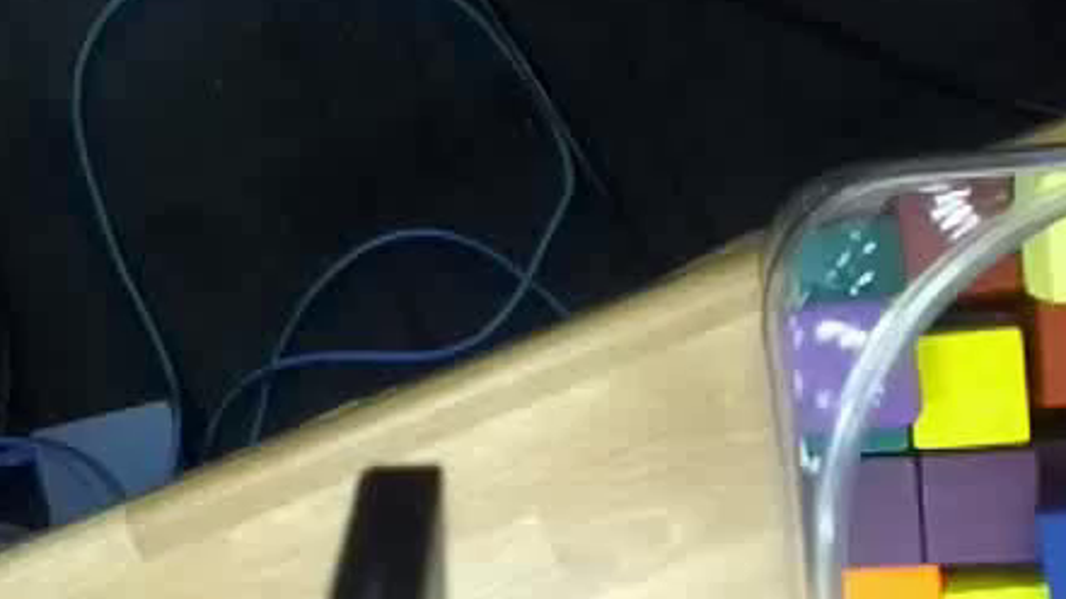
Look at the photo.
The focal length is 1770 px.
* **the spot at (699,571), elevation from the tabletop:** 0.000 meters
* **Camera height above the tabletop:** 0.452 meters
